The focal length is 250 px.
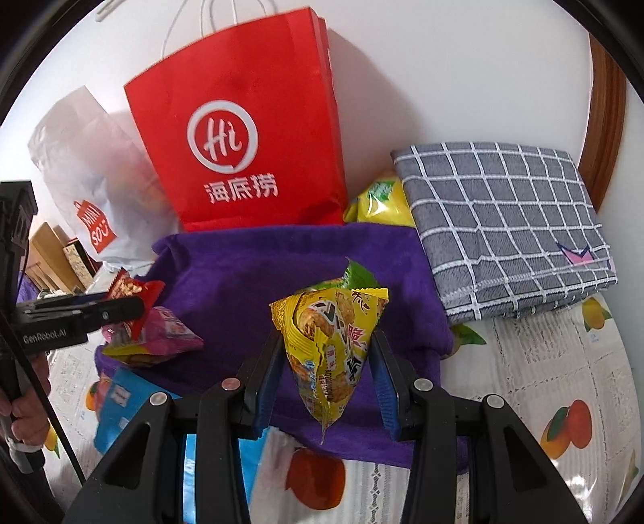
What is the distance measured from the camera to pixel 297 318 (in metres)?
0.10

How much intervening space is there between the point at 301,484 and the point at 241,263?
0.828ft

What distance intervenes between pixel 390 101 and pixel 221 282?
1.044 ft

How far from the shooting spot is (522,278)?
19.2cm

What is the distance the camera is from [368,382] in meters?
0.18

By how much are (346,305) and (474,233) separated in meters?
0.20

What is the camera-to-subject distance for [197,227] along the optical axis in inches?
12.21

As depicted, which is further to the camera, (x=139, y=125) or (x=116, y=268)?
(x=116, y=268)

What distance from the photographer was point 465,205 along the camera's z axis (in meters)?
0.25

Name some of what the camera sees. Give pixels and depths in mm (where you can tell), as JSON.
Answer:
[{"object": "fruit-print tablecloth", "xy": [543, 383]}, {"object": "yellow-green bag", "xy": [382, 202], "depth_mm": 278}, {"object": "folded grey checked cloth", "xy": [503, 226], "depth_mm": 232}, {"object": "yellow snack packet", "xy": [330, 347], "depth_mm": 95}, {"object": "red paper bag", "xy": [242, 153], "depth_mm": 227}]

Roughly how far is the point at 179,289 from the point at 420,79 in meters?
0.42

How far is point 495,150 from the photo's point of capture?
0.25 m

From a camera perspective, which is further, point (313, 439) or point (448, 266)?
point (448, 266)

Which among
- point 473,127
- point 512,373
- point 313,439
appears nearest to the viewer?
point 313,439

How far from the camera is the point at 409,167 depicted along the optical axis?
0.27 metres

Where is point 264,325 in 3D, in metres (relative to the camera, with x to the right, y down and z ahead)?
(-0.061, 0.050, 0.233)

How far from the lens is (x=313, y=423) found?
13.9 cm

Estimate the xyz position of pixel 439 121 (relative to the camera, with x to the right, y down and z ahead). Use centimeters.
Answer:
(15.5, -21.1, 27.0)
